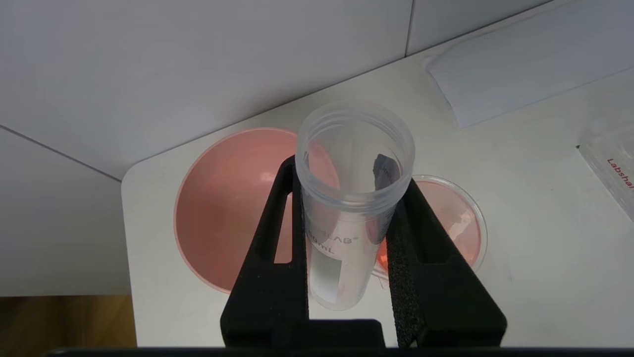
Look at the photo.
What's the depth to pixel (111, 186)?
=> 0.425 metres
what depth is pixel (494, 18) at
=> 0.384 metres
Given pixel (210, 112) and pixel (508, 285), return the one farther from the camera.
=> pixel (210, 112)
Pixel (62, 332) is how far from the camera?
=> 1.185 metres
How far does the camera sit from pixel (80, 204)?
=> 0.433 metres
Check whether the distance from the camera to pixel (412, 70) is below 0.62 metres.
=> yes
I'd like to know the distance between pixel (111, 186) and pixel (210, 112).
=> 0.186 metres
